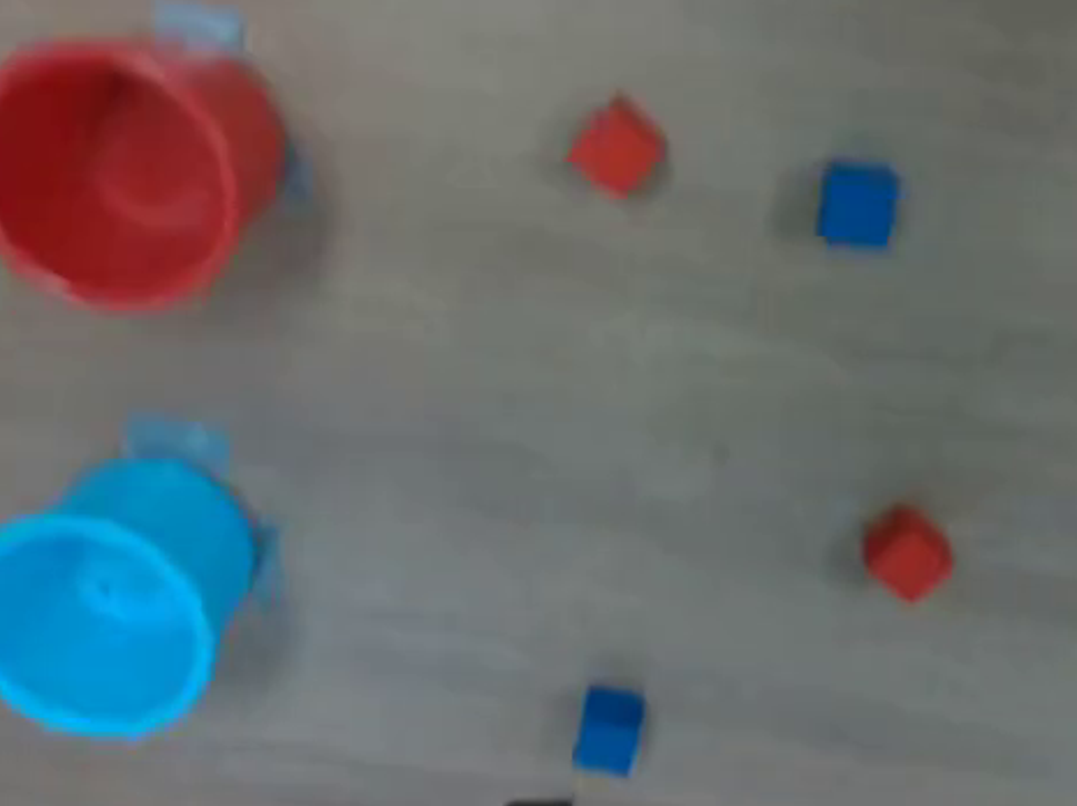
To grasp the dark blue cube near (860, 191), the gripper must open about 2.7 centimeters.
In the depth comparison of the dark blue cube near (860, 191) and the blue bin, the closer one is the dark blue cube.
